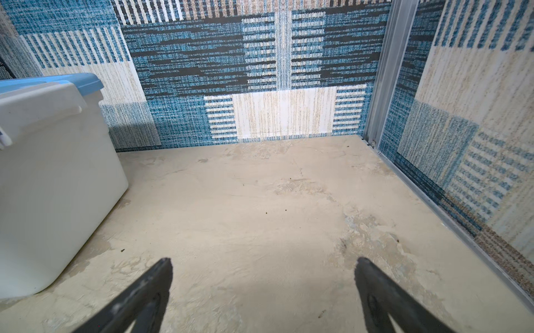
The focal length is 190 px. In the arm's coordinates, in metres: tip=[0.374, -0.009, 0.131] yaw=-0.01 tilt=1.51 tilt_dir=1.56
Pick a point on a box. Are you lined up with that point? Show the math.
Box: at (51, 173)
Where the gripper would land, going straight down: below the image
Error right in the image ~ -0.244 m
Error up in the image ~ 0.131 m
Image right, in the arm's axes = (cos(yaw), sin(yaw)) = (cos(-0.01), sin(-0.01)) = (1.000, -0.010)
Image up, in the arm's axes = (-sin(yaw), cos(yaw)) = (0.010, 1.000)
Move = error right * image right + error up * image up = -0.244 * (1.000, -0.010) + 0.131 * (0.010, 1.000) = (-0.243, 0.133) m
Goal = tip + move = (0.374, -0.009) + (-0.243, 0.133) = (0.131, 0.124) m
Length of the move = sqrt((-0.243)**2 + 0.133**2) = 0.277 m
Lined up (within 0.02 m)? 0.277 >= 0.02, so no
